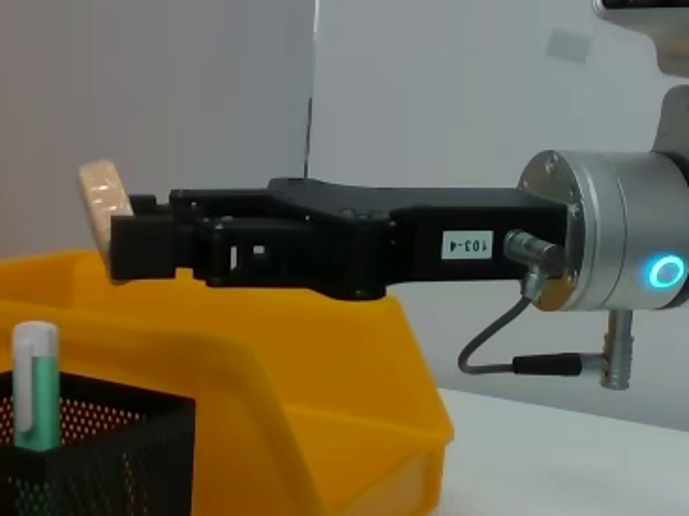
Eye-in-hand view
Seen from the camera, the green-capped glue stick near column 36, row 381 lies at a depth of 38.5 centimeters.
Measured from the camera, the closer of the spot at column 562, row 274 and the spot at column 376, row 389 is the spot at column 562, row 274.
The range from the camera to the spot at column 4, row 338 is 46.0 centimeters.
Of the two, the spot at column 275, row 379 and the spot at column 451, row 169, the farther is the spot at column 451, row 169.
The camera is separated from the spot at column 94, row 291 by 59.3 centimeters.
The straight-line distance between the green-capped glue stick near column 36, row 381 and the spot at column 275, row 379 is 18.5 centimeters.
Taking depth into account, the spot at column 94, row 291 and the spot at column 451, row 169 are 35.7 centimeters apart.
